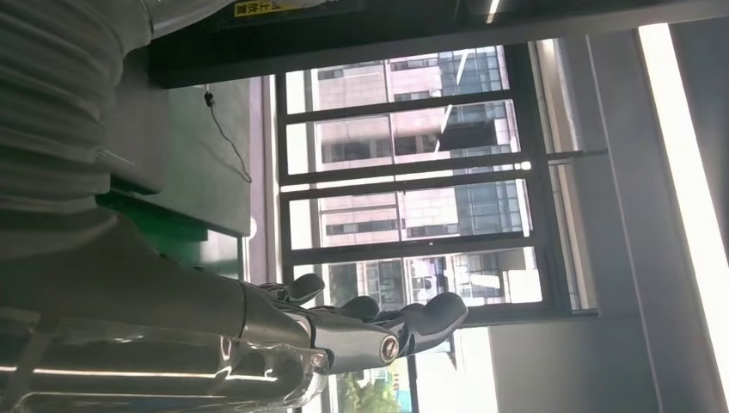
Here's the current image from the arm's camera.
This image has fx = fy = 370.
distance camera pixel (209,38)
(1) 42 in
(2) 28 in
(3) 13 in
(4) 19 in

4

how far is pixel (209,38) from pixel (298,39) in real life
(1) 5 in
(2) 10 in

1

Tell me the distance from the viewpoint to pixel (259,57).
(1) 19 in
(2) 41 in
(3) 198 in
(4) 90 in

1

